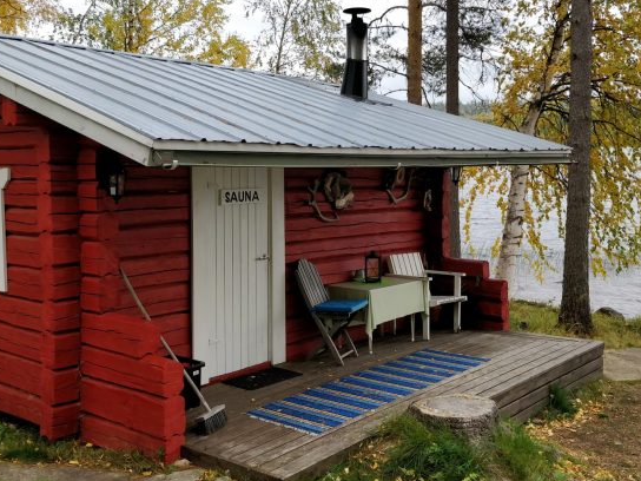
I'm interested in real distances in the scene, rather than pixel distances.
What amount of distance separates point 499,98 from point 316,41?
6.88 meters

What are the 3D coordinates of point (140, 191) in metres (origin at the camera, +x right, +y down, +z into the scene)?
(-1.37, -0.37, 5.73)

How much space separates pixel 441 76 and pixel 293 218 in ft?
30.0

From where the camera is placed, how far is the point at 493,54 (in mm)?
14548

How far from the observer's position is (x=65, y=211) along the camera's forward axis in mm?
5199

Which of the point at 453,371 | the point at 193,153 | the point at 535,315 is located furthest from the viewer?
the point at 535,315

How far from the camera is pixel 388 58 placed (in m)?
15.2

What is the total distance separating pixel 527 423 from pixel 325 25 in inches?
602

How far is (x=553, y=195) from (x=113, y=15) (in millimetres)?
10336

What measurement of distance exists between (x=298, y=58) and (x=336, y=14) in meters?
2.13

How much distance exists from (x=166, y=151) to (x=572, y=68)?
8168 mm

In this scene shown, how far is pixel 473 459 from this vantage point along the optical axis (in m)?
4.43

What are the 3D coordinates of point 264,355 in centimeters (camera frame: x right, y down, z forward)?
(-52, 106, 696)

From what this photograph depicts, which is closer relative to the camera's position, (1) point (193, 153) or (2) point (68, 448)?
(1) point (193, 153)

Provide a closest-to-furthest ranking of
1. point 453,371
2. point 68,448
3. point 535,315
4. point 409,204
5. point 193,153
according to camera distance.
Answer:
point 193,153
point 68,448
point 453,371
point 409,204
point 535,315

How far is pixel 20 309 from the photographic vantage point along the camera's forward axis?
553 cm

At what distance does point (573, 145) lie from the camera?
10.7 m

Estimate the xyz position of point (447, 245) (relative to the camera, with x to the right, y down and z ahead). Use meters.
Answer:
(1.55, 0.06, 9.23)

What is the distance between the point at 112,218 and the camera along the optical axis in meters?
5.24

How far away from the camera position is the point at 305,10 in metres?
20.3

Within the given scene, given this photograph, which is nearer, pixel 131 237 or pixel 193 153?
pixel 193 153

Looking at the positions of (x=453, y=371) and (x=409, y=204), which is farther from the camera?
(x=409, y=204)

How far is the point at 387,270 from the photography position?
27.7ft
